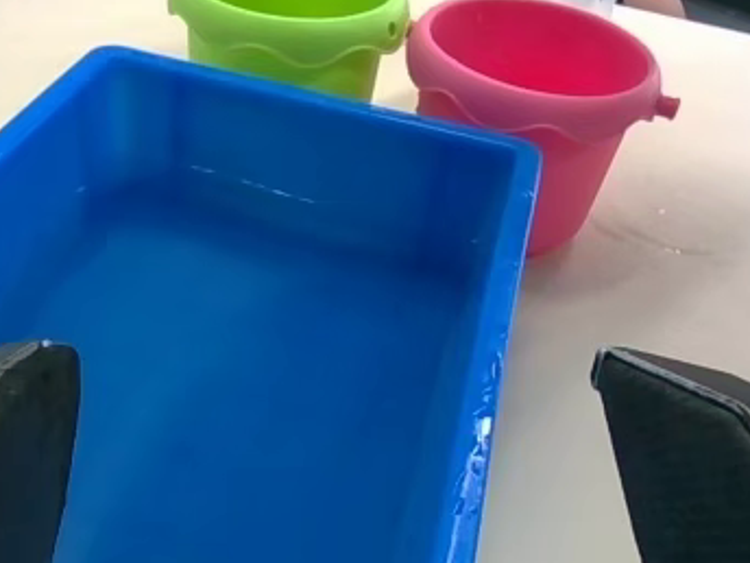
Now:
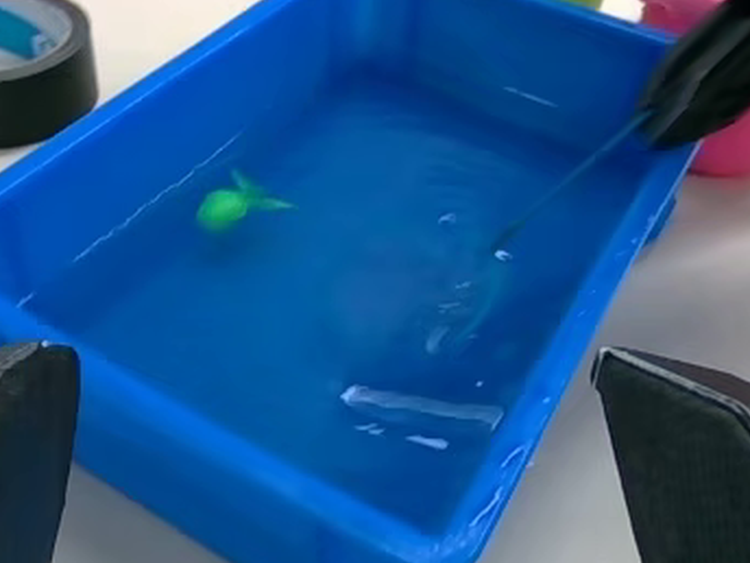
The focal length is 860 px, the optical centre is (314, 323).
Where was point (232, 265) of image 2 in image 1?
hidden
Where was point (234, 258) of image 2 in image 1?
hidden
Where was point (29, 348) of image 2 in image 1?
on the gripper
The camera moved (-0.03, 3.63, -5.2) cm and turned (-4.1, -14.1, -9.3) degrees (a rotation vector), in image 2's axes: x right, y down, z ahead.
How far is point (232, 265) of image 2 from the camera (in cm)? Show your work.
Match in image 1: hidden, so can't triangulate
Depth ≈ 32.7 cm
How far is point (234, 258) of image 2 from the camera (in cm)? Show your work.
Match in image 1: hidden, so can't triangulate
Depth ≈ 32.9 cm
